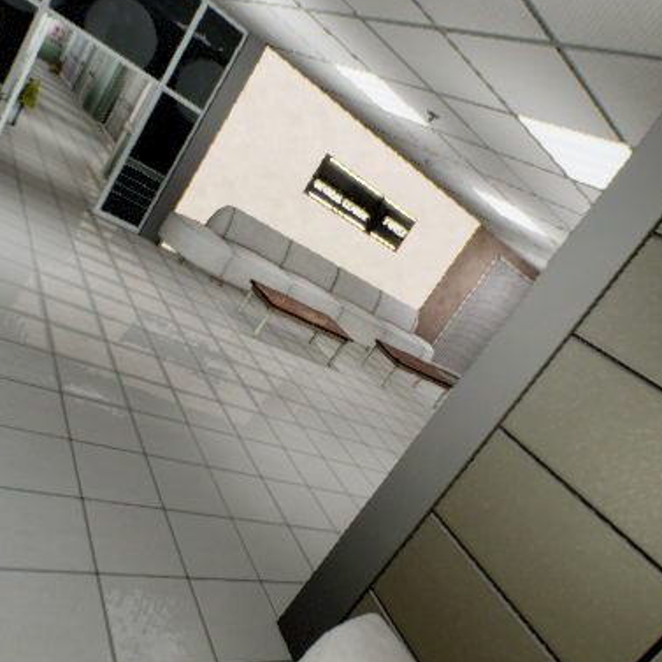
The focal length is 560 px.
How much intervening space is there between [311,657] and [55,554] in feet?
4.22

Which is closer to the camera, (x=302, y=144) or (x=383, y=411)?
(x=383, y=411)

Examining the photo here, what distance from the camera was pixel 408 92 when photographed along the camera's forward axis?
5635mm

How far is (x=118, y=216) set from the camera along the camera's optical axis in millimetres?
8302

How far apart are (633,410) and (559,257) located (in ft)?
2.45

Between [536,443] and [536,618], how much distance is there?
0.67 meters

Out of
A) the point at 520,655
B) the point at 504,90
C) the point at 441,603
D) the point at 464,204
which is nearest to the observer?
the point at 520,655

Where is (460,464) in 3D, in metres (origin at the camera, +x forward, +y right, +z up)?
(2.54, 0.58, -0.60)

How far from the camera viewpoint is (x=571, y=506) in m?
2.19

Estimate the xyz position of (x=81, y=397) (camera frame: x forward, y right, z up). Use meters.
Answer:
(3.77, -1.71, -0.46)

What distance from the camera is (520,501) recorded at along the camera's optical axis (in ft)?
7.65

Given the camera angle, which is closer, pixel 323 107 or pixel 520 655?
pixel 520 655

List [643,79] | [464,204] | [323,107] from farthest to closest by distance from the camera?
[464,204] → [323,107] → [643,79]

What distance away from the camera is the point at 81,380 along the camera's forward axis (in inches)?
156

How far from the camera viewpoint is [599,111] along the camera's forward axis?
3.41 metres

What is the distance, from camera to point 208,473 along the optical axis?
3.89 meters

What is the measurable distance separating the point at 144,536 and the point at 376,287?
347 inches

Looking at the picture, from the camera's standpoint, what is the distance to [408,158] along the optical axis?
9.64 meters

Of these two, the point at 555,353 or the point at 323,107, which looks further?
the point at 323,107

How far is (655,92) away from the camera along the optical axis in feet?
9.25

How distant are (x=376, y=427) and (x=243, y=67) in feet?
17.6

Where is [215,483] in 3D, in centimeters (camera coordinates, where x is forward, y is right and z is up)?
(382, -81, -106)

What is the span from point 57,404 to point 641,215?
11.1 ft
